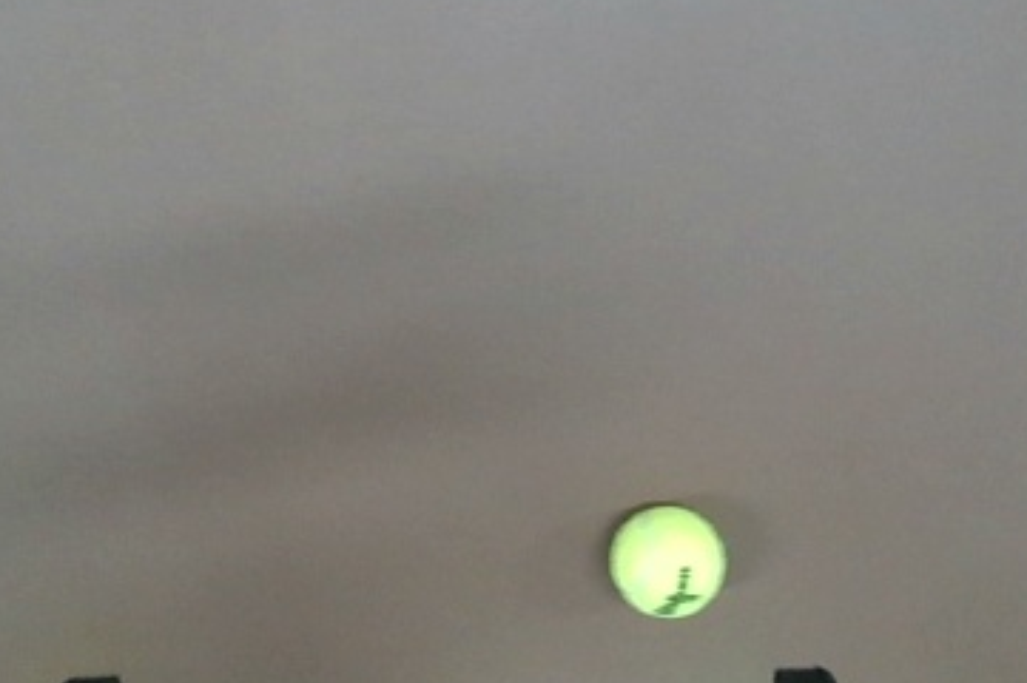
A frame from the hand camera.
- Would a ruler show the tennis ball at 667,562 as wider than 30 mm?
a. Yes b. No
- a.
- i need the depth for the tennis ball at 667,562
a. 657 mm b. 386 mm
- a.
